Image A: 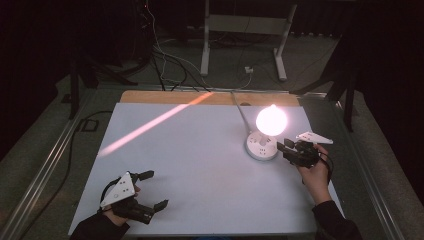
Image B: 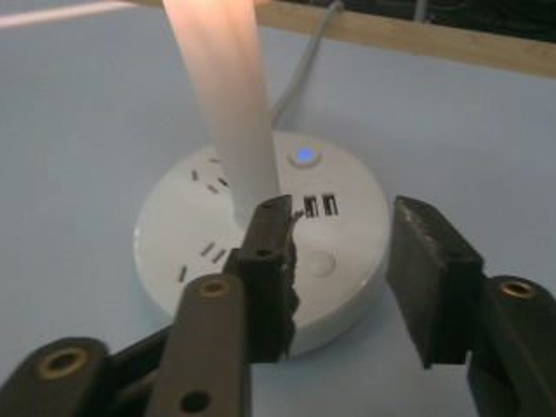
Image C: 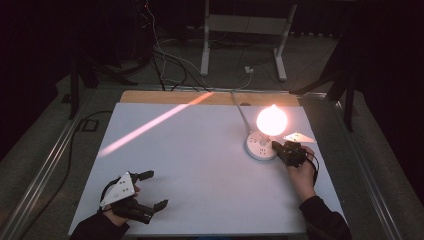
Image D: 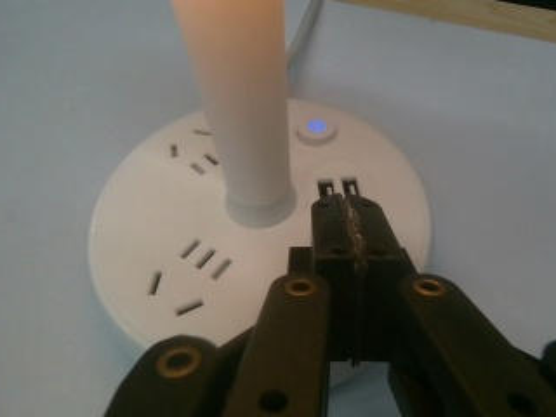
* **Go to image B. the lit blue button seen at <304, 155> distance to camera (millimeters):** 190
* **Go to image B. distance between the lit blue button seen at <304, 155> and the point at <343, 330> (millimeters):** 87
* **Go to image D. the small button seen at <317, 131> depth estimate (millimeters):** 148
